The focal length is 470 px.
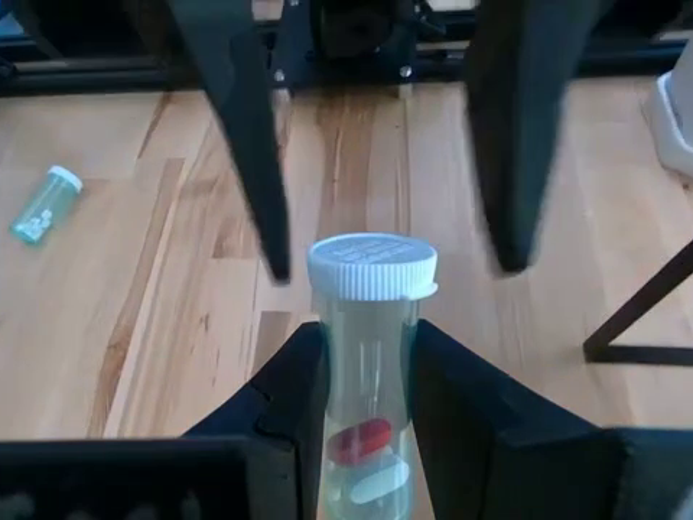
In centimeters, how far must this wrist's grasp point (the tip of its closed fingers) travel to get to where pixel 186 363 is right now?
22.3

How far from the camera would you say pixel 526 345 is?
0.291 m

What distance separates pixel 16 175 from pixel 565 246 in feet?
1.462

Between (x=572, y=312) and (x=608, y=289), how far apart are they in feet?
0.098

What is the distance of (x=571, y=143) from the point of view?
0.365m

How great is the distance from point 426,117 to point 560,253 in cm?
15.4

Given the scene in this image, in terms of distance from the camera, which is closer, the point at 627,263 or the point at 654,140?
the point at 627,263

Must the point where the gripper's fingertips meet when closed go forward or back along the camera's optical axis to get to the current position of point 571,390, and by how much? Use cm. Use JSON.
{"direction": "forward", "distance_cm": 16.7}

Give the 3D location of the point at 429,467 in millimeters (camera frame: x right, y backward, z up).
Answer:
(15, -86, -38)

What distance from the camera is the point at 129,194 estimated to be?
37.2cm

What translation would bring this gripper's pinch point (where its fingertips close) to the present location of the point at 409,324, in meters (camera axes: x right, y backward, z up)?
(0.008, 0.011, 0.005)

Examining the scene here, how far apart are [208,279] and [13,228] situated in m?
0.164

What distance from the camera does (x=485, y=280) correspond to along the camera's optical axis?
31.4cm

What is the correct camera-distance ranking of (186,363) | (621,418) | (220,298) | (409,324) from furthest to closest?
(220,298), (186,363), (621,418), (409,324)

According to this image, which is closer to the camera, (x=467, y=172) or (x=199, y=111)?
(x=467, y=172)

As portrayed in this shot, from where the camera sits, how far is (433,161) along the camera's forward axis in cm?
36.7

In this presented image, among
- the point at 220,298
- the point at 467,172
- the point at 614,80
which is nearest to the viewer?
the point at 220,298

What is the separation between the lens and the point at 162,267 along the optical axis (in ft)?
1.100

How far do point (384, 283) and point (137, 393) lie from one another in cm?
25.6

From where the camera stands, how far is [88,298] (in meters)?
0.327

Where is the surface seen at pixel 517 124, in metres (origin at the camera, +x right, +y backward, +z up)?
(0.030, -0.083, 0.024)

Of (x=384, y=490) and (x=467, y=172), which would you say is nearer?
(x=384, y=490)

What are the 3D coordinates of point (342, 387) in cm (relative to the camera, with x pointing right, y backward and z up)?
(-0.1, -9.9, -2.7)

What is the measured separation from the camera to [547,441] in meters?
0.052

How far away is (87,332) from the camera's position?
12.33 inches

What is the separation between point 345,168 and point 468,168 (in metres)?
0.094

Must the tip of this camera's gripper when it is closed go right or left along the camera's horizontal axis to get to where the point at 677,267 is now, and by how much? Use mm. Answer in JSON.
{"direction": "right", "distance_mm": 129}
